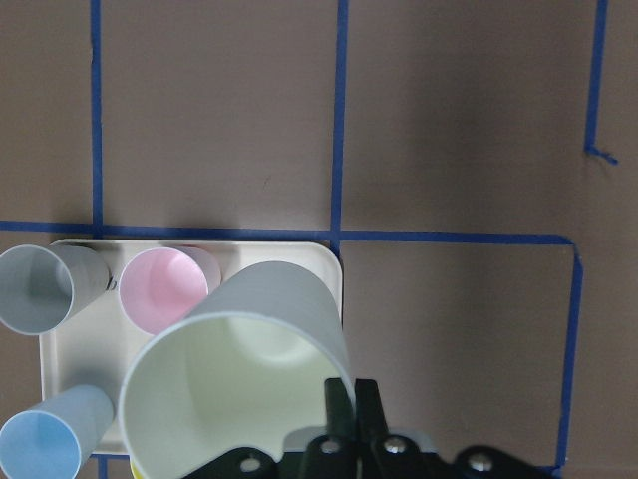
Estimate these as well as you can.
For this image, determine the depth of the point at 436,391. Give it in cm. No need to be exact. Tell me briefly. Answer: 47 centimeters or so.
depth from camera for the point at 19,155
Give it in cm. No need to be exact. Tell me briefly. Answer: It's about 46 centimeters away.
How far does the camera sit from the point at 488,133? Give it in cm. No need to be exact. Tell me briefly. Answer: Roughly 44 centimeters from the viewpoint.
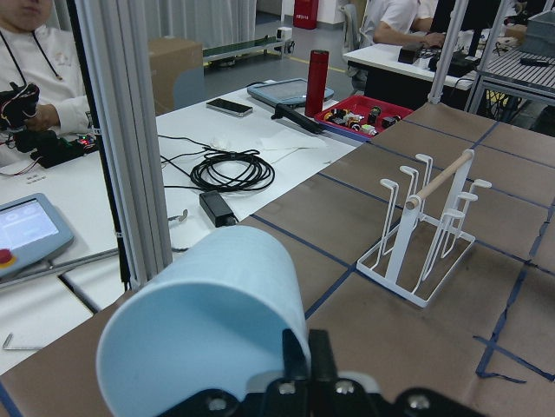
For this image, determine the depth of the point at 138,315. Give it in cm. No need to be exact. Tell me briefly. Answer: 17 centimeters or so.
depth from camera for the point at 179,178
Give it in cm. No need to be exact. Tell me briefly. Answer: It's about 106 centimeters away.
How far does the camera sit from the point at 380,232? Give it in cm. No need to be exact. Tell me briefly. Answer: Roughly 80 centimeters from the viewpoint.
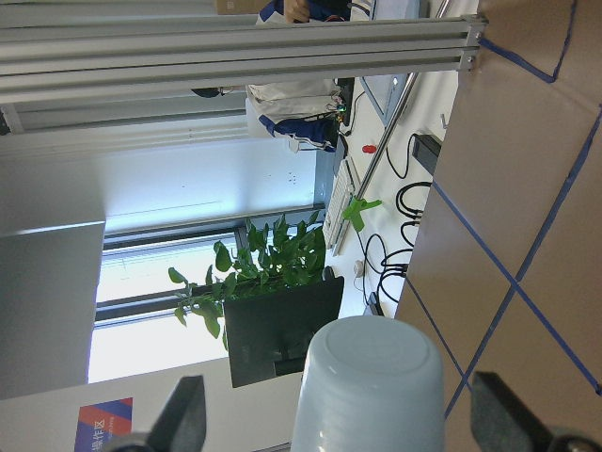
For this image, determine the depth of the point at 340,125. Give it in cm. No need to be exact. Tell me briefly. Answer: 137 centimeters or so.
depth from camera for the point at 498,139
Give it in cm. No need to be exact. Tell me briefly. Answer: It's about 57 centimeters away.
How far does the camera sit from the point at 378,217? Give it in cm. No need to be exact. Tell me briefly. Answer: Roughly 120 centimeters from the viewpoint.
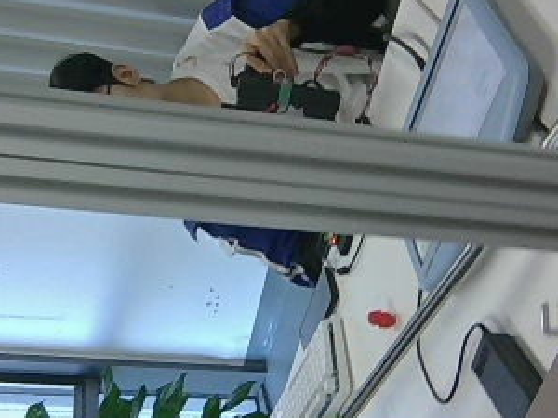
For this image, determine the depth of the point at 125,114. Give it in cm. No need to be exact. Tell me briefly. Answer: 47 centimeters or so.
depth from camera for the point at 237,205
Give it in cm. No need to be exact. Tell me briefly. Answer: It's about 50 centimeters away.
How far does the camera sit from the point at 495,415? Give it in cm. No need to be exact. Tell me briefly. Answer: Roughly 87 centimeters from the viewpoint.
